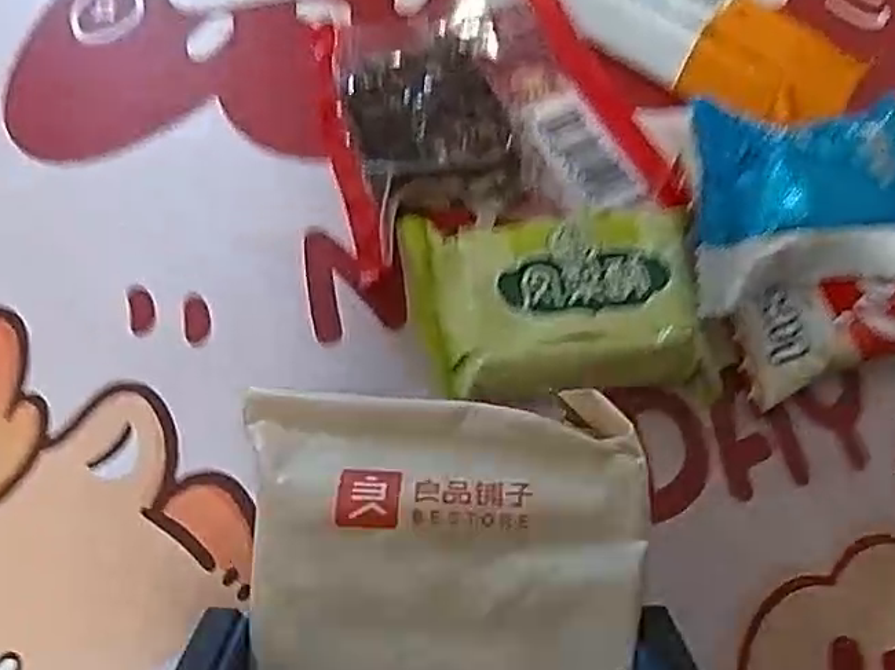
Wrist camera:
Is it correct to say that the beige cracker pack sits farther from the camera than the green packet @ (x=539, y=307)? no
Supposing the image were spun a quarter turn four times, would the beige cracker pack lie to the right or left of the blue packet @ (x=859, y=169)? left
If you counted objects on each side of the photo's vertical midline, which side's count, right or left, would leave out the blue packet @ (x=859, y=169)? left
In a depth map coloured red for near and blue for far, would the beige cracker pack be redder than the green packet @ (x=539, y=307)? yes
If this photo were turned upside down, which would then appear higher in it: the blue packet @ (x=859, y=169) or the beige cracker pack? the beige cracker pack
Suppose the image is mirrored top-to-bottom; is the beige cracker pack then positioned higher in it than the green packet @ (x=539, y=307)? yes
